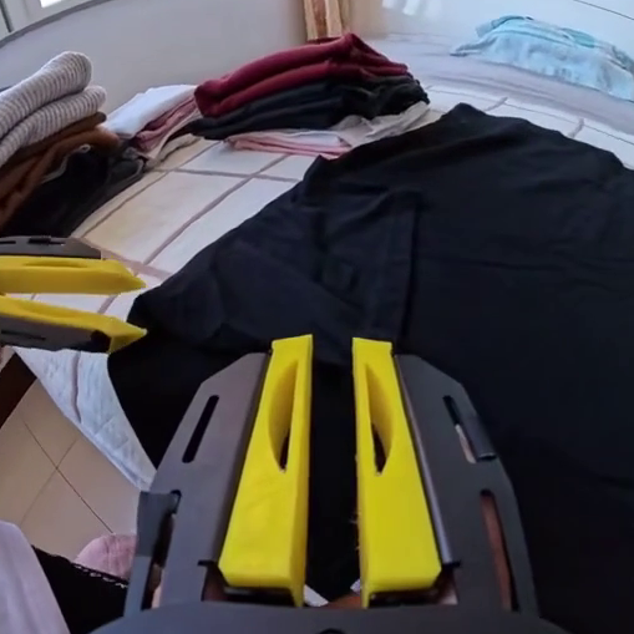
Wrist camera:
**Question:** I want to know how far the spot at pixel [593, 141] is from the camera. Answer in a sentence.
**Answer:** The spot at pixel [593, 141] is at a depth of 56.3 cm.

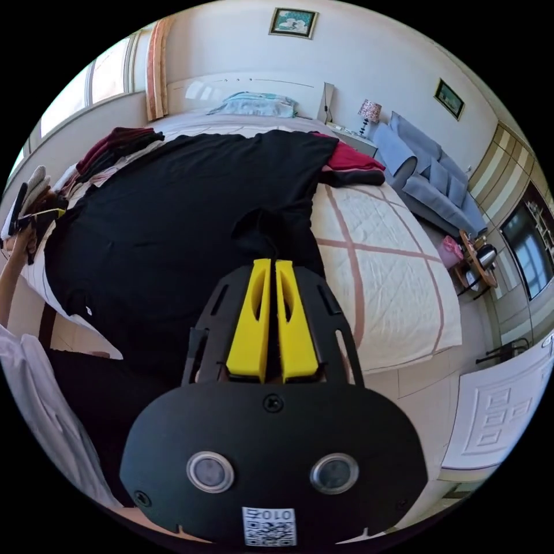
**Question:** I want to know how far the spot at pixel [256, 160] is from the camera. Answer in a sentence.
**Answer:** The spot at pixel [256, 160] is at a depth of 37.2 cm.

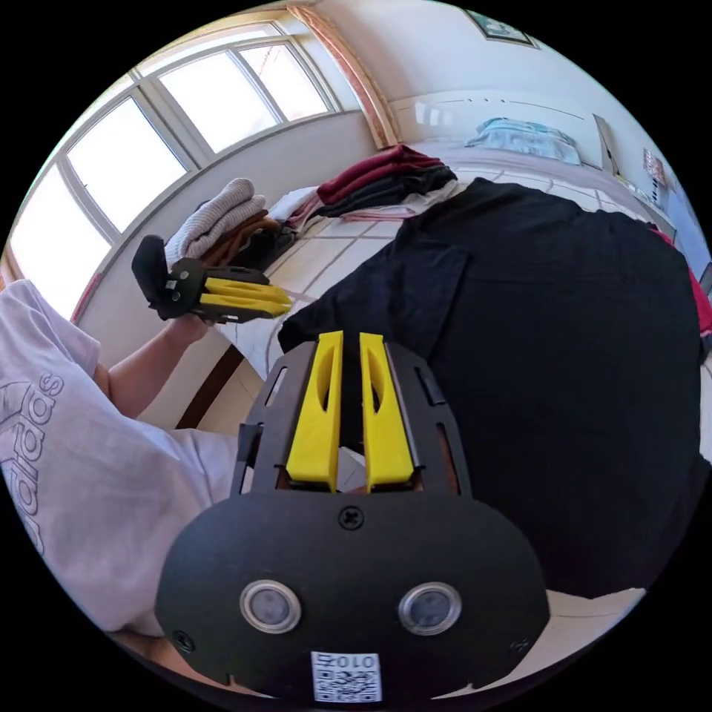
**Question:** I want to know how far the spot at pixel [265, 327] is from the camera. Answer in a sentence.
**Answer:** The spot at pixel [265, 327] is at a depth of 41.7 cm.

